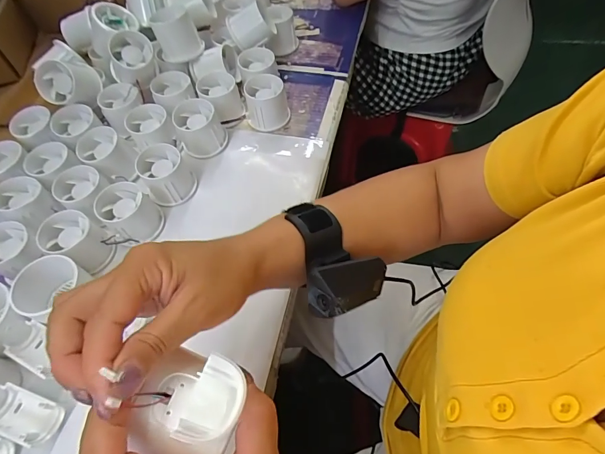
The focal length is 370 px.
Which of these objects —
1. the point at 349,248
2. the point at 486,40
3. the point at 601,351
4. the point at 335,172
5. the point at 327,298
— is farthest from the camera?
the point at 335,172

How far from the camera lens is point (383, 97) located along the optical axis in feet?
2.621

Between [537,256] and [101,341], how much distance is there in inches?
9.10

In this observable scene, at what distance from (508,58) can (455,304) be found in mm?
677

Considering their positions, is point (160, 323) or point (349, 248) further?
point (349, 248)

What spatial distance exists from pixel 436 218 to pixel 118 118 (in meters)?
0.405

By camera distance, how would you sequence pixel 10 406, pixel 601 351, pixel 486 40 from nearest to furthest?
pixel 601 351, pixel 10 406, pixel 486 40

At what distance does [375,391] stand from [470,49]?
712mm

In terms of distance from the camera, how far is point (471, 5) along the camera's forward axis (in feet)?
2.241

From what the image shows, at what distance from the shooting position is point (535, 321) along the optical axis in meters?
0.196

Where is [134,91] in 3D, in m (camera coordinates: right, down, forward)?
(-0.218, -0.176, 0.480)

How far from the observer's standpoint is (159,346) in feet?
0.613

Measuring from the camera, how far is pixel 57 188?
41.5cm

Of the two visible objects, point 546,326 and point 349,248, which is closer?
point 546,326

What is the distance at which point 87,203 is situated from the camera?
1.316 feet

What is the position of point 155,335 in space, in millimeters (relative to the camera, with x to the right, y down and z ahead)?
(-75, 55, 188)

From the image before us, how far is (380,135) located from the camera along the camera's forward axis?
3.093 ft

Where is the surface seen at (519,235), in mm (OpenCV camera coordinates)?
(136, 6, 229)

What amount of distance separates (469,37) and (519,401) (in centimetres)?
78.0

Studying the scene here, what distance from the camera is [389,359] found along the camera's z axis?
1.546 ft

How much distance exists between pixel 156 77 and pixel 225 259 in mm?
370

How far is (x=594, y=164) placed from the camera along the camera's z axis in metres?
0.201

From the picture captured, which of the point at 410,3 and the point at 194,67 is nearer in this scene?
the point at 194,67
